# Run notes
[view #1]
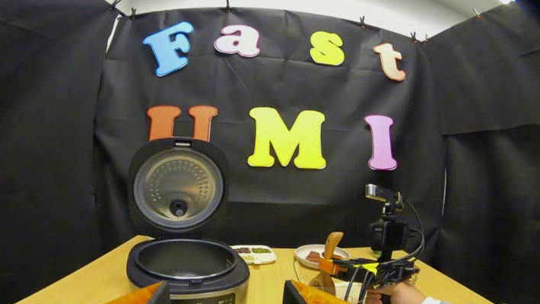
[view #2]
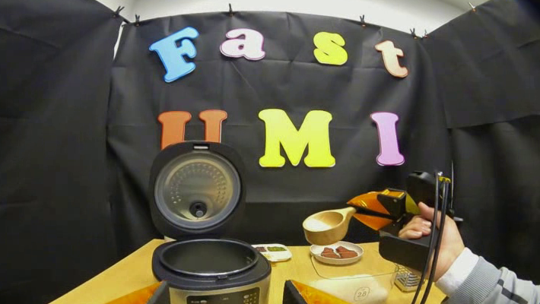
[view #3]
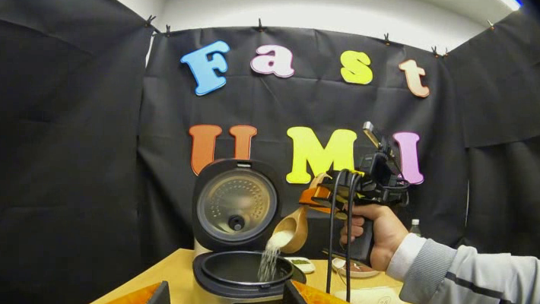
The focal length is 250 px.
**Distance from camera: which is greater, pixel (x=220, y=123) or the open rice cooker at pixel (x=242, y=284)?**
It would be pixel (x=220, y=123).

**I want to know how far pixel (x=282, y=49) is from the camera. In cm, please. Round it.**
Close to 124 cm.

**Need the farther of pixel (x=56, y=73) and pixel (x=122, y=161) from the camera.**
Probably pixel (x=122, y=161).

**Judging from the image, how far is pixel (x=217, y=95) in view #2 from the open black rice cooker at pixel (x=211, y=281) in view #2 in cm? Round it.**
Estimated: 96 cm.

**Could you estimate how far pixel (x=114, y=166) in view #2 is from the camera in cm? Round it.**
Pixel (x=114, y=166) in view #2 sits about 98 cm away.

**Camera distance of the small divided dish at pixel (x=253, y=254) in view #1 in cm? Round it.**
Maybe 78 cm.

